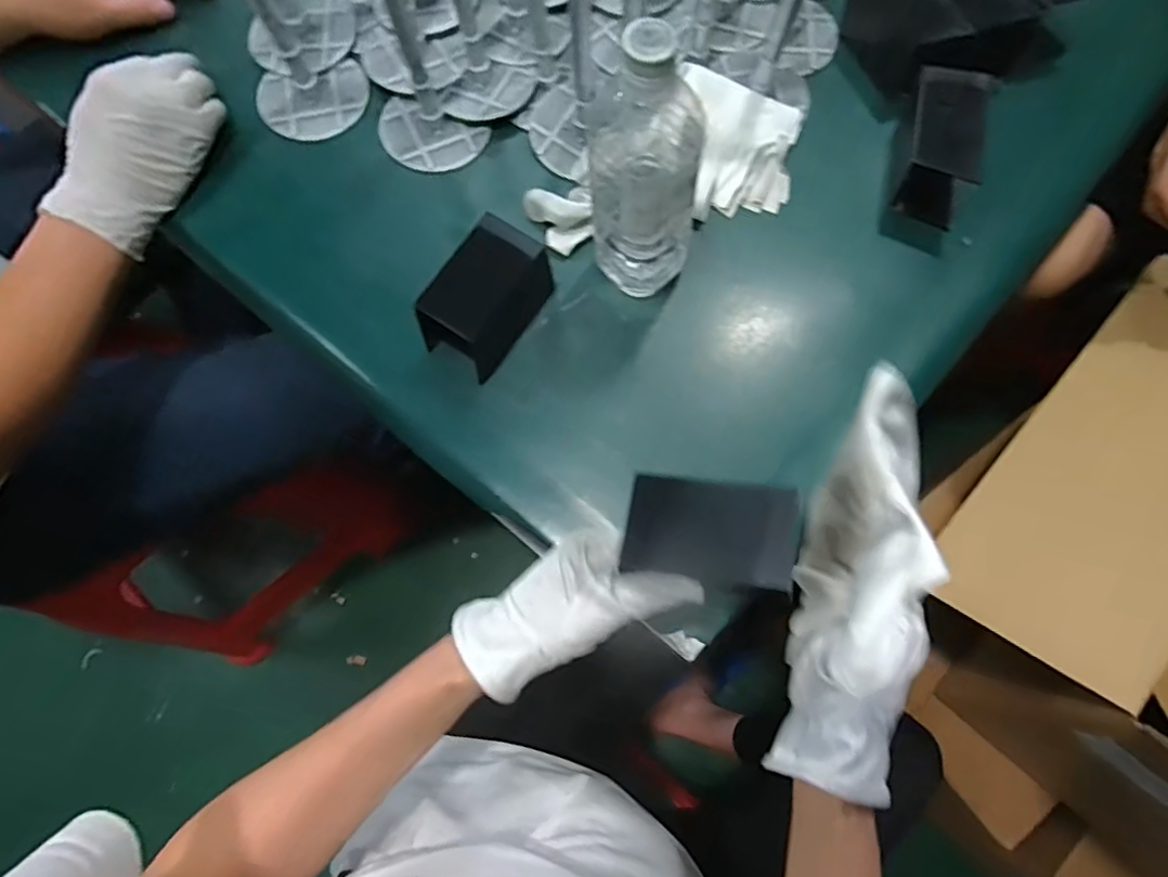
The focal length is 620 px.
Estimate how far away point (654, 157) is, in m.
0.387
